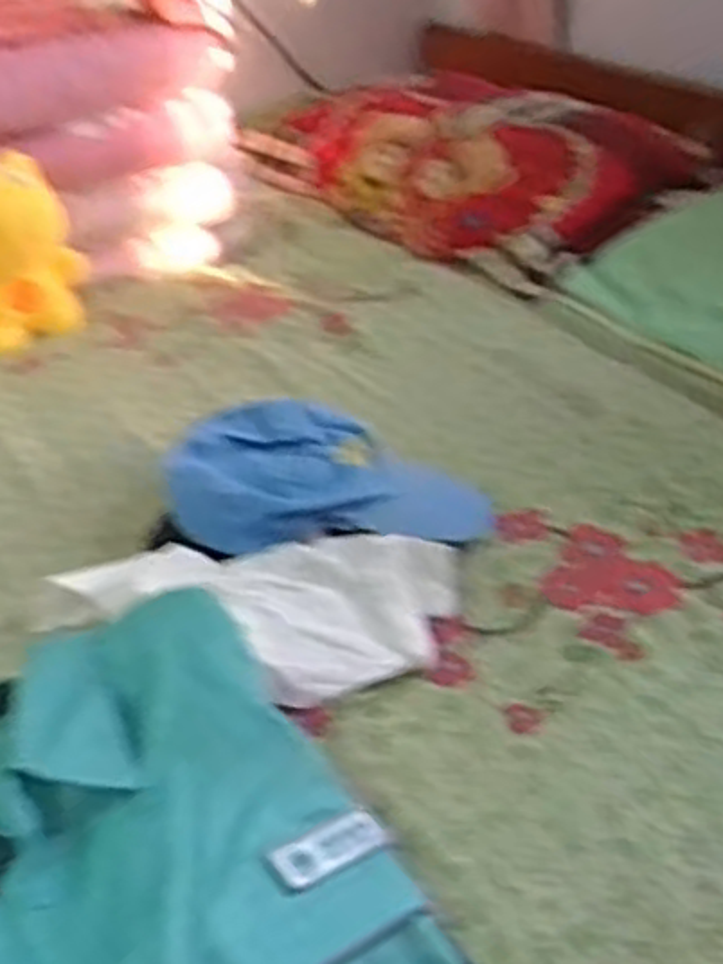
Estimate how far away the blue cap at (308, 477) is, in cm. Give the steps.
Endpoints: (164, 515), (489, 501)
Real size: about 26.3 cm
Apparent size = sqrt((489 - 164)^2 + (515 - 501)^2) = 325 px
Focal length: about 1090 px
Depth = focal length * real size / apparent size = 1090 * 26.3 / 325 = 88.2 cm
